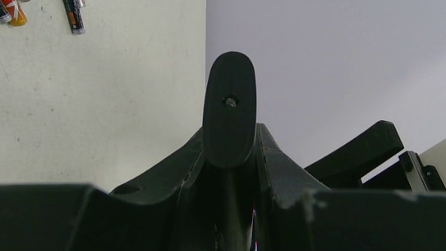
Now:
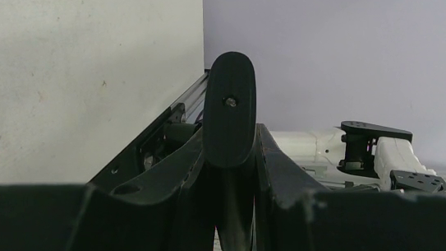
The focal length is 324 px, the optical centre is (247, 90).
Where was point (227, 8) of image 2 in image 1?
hidden
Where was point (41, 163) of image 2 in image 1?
hidden
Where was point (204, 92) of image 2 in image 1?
hidden
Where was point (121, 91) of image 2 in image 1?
hidden
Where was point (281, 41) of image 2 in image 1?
hidden
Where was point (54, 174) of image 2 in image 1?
out of view
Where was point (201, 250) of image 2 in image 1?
on the gripper
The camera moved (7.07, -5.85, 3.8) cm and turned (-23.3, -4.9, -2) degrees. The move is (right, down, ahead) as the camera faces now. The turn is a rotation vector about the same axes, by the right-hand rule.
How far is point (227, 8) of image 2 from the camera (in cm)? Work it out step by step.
In image 1: hidden, so can't triangulate
Depth ~ 79.6 cm
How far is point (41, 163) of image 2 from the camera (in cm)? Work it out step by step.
In image 1: hidden, so can't triangulate
Depth ~ 31.1 cm
